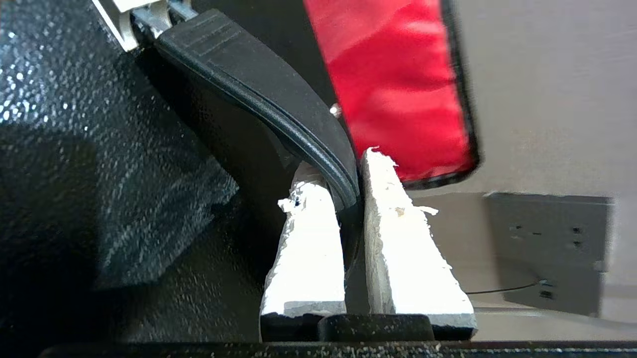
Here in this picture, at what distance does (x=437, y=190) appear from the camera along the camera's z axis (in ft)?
1.10

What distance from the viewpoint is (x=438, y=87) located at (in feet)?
0.85

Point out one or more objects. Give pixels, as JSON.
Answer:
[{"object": "speckled case", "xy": [74, 125]}, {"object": "lid", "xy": [392, 84]}]

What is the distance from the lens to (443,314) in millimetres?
67
